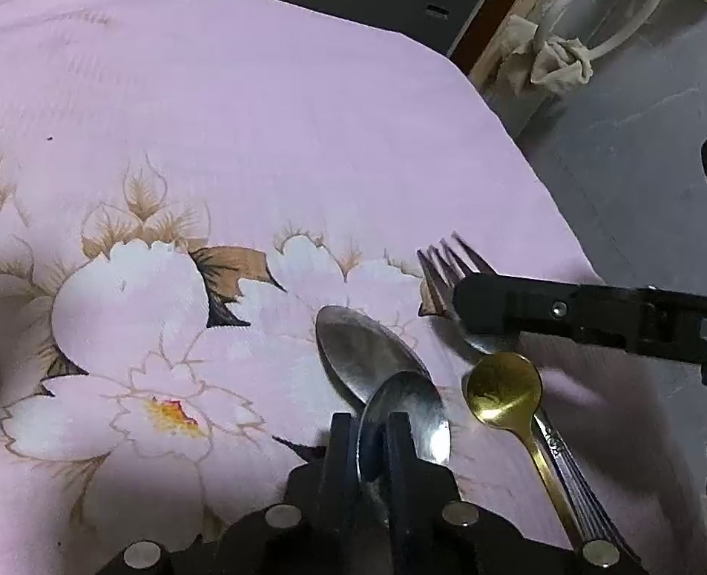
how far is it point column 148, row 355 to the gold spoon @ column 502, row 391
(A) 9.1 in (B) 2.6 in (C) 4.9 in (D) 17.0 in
C
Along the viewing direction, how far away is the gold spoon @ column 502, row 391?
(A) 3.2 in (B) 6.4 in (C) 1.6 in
B
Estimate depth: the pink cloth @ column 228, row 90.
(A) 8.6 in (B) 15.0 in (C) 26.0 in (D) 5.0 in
A
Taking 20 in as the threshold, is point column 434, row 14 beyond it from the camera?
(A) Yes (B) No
A
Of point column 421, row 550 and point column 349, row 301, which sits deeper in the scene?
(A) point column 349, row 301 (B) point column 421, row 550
A
